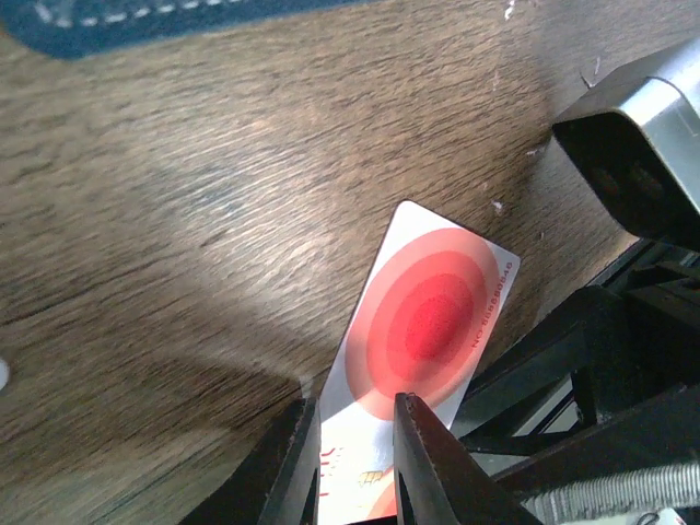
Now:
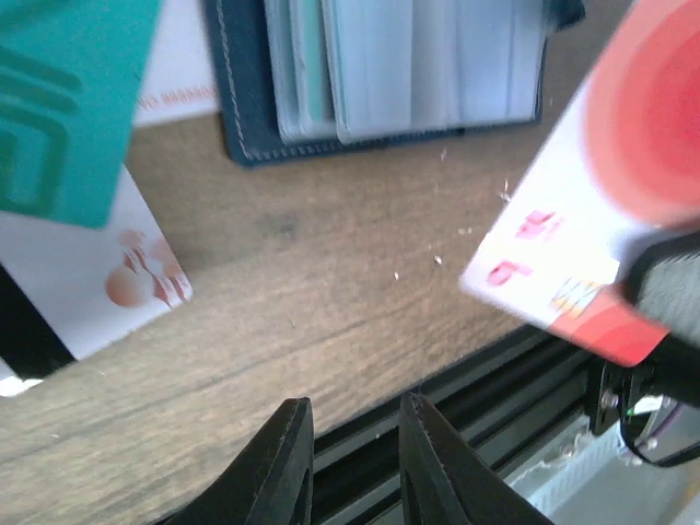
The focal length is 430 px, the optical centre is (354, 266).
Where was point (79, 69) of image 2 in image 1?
out of view
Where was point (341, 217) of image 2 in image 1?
[330, 153]
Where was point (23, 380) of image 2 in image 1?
out of view
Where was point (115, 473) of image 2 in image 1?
out of view
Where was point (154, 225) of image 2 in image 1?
out of view
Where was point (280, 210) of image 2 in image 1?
[191, 157]
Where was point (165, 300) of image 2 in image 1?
out of view
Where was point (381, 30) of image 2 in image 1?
out of view
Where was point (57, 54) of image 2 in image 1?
out of view
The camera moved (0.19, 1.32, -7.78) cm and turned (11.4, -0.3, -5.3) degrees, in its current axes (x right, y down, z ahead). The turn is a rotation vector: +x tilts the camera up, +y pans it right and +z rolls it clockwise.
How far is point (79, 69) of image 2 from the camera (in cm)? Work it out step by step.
Same point in image 1: out of view, so can't triangulate
Depth ≈ 10.3 cm
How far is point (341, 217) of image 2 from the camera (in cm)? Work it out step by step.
Same point in image 1: (330, 153)
Lens distortion: small
With the camera's turn undone = (330, 153) rotated by (-11.4, 0.3, 5.3) degrees = (339, 239)
Shift in y = 239 − 217 = 22 px
Pixels from centre = 239 − 266 = -27 px
Depth = (focal length × move down − pixels from centre × move ahead) / shift = (430 × 1.32 − (-27) × (-7.78)) / 22 = (567.6 − 210.06) / 22 = 357.54 / 22 = 16.3 cm
